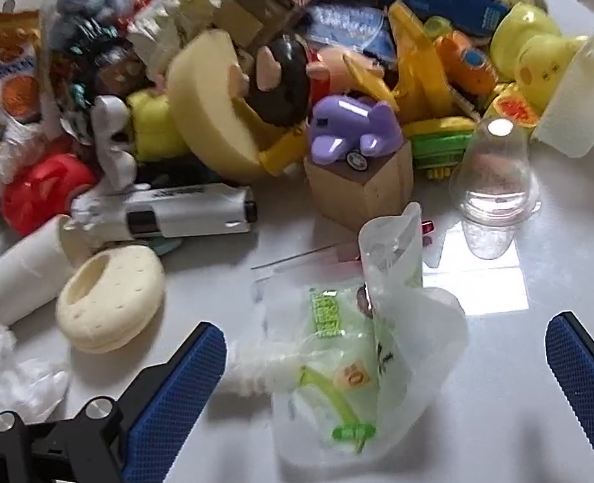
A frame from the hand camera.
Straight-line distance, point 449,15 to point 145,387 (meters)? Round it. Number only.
0.25
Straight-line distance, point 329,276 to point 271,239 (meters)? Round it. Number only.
0.04
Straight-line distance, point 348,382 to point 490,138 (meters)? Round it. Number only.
0.11
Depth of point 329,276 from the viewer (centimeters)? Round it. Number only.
16
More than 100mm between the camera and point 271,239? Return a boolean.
True
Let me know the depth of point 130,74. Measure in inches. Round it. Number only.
8
